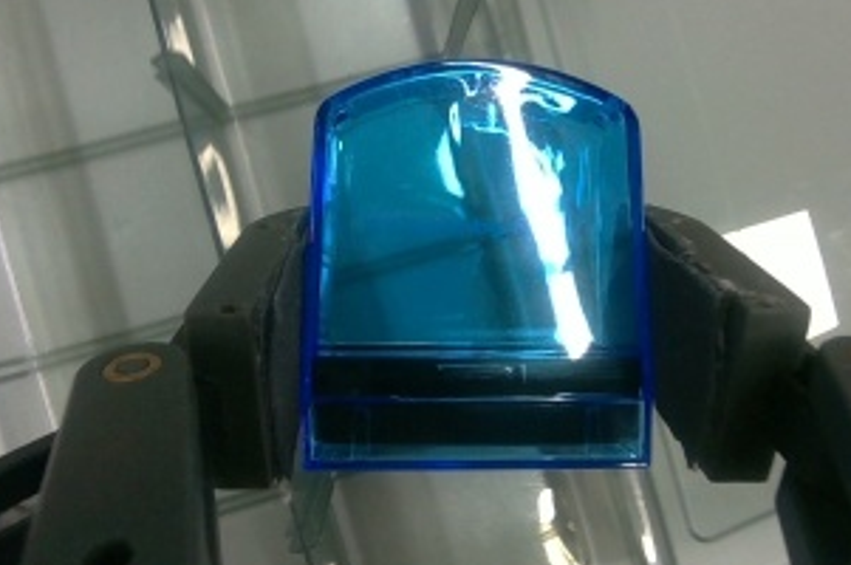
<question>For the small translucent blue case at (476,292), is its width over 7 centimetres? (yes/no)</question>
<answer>No.</answer>
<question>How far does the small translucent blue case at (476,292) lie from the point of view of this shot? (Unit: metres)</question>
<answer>0.089 metres.</answer>
